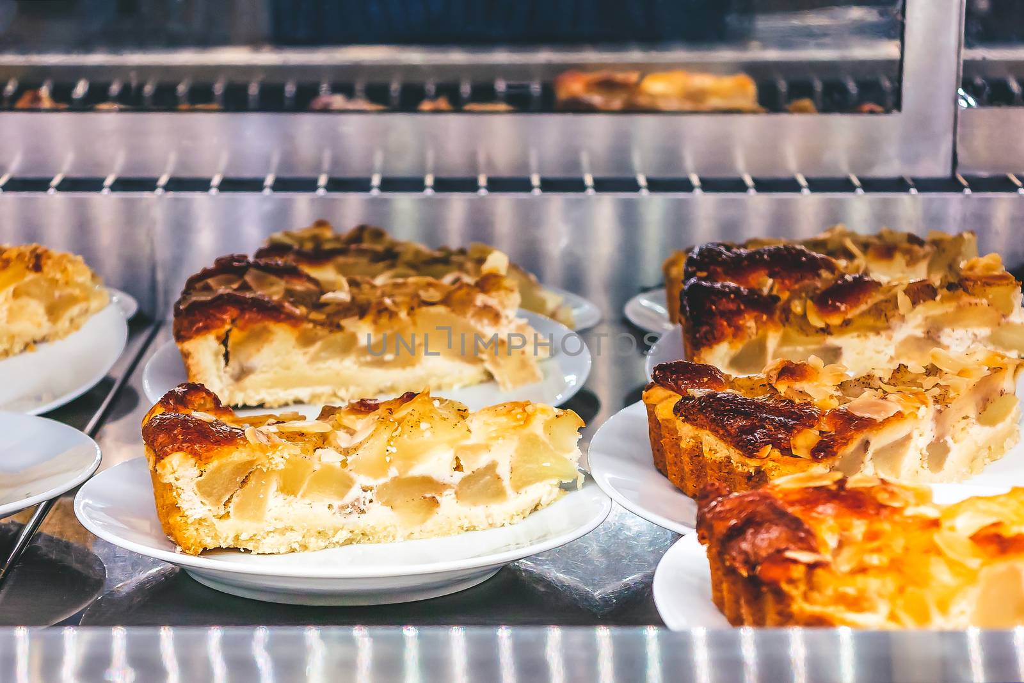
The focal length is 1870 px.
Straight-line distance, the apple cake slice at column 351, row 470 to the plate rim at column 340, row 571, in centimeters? The distance is about 5.3 cm.
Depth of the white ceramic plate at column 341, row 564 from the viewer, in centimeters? It's about 63.8 cm away.
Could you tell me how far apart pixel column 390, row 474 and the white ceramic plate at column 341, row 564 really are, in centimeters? Straight line: 4.0 cm.
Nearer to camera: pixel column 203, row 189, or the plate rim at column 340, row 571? The plate rim at column 340, row 571, I think.
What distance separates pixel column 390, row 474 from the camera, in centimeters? Somewhere near 66.1 cm.
